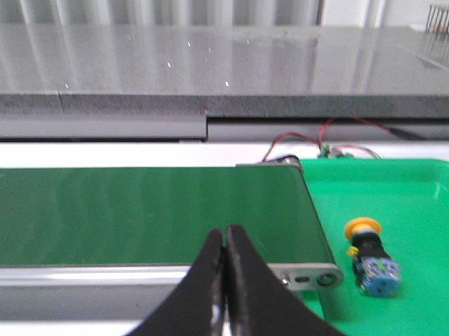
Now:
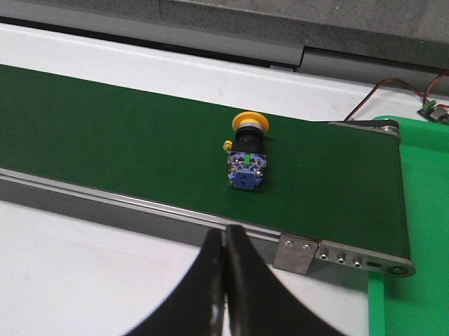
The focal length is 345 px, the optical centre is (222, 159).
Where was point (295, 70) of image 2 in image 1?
[203, 140]
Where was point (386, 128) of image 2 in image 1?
[287, 161]
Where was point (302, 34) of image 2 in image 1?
[201, 107]
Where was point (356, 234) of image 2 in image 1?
[279, 252]
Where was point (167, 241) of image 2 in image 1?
[79, 327]
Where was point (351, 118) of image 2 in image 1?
hidden
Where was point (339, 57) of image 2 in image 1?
[239, 124]
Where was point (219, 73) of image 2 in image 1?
[130, 155]
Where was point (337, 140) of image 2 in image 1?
[246, 178]
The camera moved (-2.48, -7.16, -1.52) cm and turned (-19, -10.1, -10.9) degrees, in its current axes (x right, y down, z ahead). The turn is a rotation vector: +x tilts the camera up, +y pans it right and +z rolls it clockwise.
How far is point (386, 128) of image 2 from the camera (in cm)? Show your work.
Match in image 1: (287, 161)
Lens distortion: small
With the camera's turn undone = (287, 161) rotated by (19, 10.1, 10.9) degrees = (368, 60)
Shift in y = 60 - 128 = -68 px
Pixels from centre = 60 - 159 = -99 px
Depth = (focal length × move down - pixels from centre × move ahead) / shift = (345 × (-7.16) - (-99) × (-1.52)) / (-68) = (-2470.2 - 150.48) / (-68) = -2620.68 / (-68) = 38.5 cm
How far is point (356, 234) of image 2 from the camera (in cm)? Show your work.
Match in image 1: (279, 252)
Lens distortion: small
With the camera's turn undone = (279, 252) rotated by (19, 10.1, 10.9) degrees = (333, 152)
Shift in y = 152 - 234 = -82 px
Pixels from centre = 152 - 159 = -7 px
Depth = (focal length × move down - pixels from centre × move ahead) / shift = (345 × (-7.16) - (-7) × (-1.52)) / (-82) = (-2470.2 - 10.64) / (-82) = -2480.84 / (-82) = 30.3 cm
